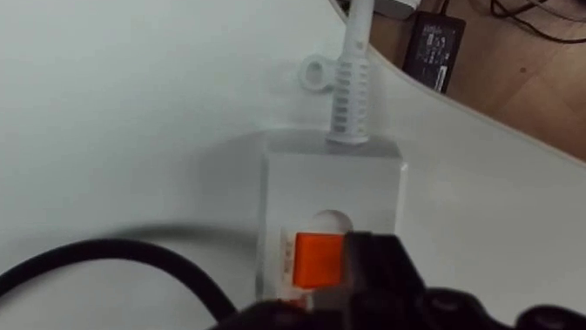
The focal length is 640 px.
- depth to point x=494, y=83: 104 cm
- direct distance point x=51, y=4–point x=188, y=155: 7 cm
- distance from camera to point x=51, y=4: 23 cm
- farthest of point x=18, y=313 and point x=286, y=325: point x=18, y=313
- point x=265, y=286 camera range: 23 cm
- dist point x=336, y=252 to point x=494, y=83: 89 cm
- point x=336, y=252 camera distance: 22 cm
